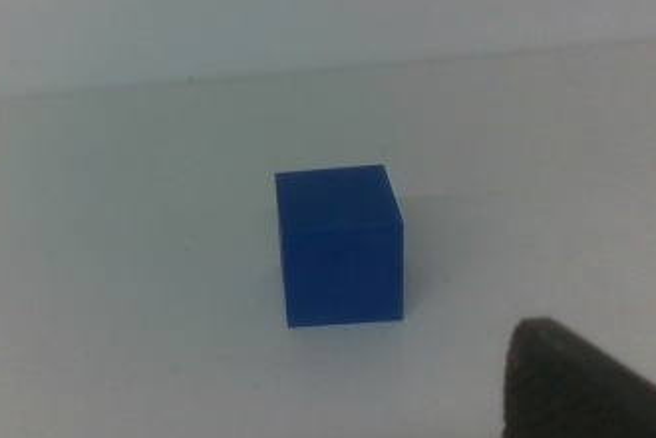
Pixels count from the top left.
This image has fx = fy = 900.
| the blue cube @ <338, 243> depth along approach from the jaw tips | 23.4 centimeters. |
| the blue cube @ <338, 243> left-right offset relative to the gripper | 5.3 centimeters right. |
